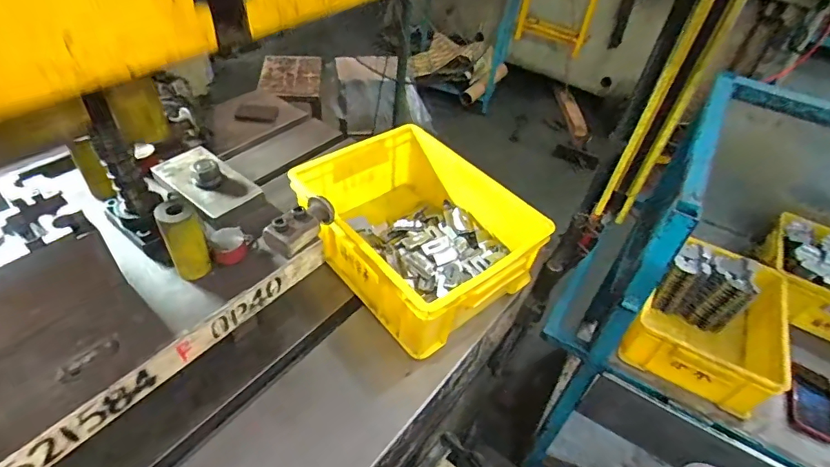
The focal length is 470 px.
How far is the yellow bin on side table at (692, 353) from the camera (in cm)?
99.7
